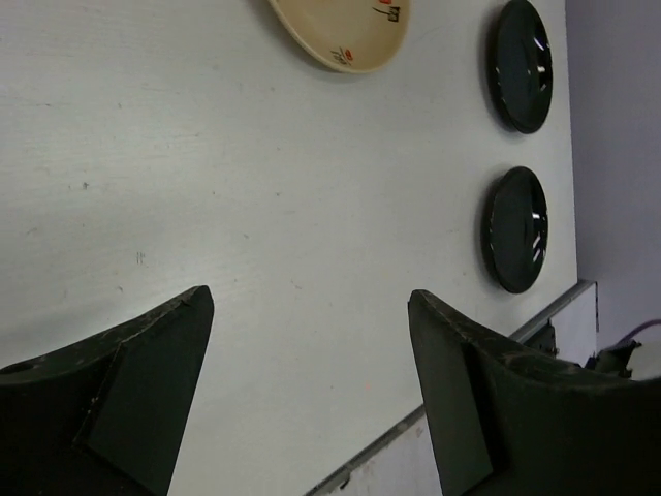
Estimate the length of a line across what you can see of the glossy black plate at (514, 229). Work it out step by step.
Actual size ≈ 14.4 cm
Edge pixels: (515, 167), (515, 292)
Size in pixels = 292 − 167 = 125 px
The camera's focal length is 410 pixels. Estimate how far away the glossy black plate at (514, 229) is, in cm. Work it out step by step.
Depth = focal length × actual size ÷ size in pixels = 410 × 14.4 ÷ 125 = 47.2 cm
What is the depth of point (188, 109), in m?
0.23
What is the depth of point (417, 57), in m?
0.36
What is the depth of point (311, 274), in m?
0.29
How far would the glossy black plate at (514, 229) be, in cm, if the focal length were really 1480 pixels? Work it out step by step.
Depth = focal length × actual size ÷ size in pixels = 1480 × 14.4 ÷ 125 = 170.5 cm
